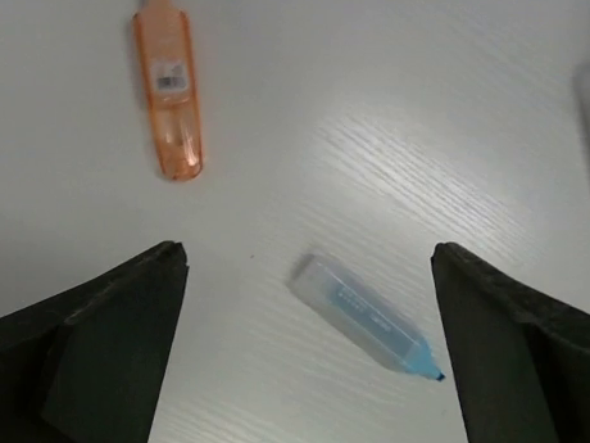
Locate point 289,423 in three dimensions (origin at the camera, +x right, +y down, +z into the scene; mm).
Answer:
(-3, 107, 272)

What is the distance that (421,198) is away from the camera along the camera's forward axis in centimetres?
28.3

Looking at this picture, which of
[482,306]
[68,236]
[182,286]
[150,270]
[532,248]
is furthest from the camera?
[532,248]

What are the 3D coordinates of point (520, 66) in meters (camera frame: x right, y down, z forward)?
(0.137, -0.094, 0.292)

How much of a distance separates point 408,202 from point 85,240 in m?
0.169

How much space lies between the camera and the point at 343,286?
26.8 centimetres

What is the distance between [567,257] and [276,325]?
18.7 cm

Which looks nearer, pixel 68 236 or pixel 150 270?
pixel 150 270

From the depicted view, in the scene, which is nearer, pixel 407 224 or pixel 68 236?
pixel 68 236

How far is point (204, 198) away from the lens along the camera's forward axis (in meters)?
0.258

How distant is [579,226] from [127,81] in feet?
0.911

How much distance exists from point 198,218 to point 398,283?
0.115 m

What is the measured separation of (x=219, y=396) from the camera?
0.264 m

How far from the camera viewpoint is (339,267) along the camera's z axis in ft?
0.899

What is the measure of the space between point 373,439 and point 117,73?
0.776 feet

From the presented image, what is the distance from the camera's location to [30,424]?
3.05 inches

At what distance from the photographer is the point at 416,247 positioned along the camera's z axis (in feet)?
0.929

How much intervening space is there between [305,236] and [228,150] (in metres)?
0.061

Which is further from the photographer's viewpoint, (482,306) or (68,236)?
(68,236)

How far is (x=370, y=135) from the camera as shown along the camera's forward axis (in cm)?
27.5

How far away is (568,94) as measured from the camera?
300 mm

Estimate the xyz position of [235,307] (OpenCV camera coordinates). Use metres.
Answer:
(-0.030, 0.044, 0.264)

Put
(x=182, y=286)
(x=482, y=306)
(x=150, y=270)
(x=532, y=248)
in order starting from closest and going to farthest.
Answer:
1. (x=482, y=306)
2. (x=150, y=270)
3. (x=182, y=286)
4. (x=532, y=248)
